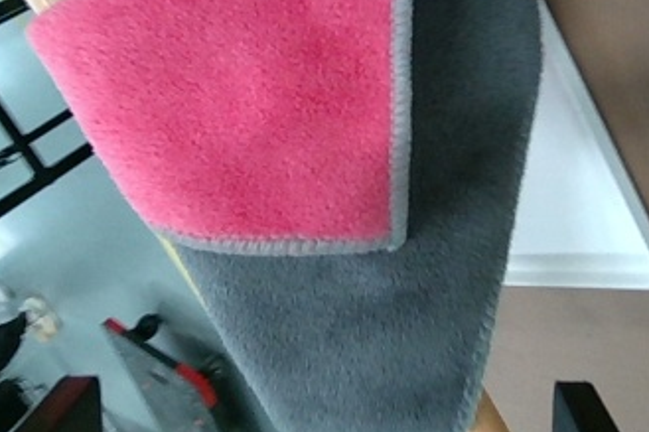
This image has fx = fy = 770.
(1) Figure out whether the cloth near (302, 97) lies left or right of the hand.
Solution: Should be left.
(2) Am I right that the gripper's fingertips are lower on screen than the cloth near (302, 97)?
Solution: Yes.
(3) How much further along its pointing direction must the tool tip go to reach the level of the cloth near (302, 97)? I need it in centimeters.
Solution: About 6.3 centimeters, forward only.
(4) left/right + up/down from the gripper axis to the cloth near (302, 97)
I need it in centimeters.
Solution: Go 1.2 centimeters left and 5.9 centimeters up.
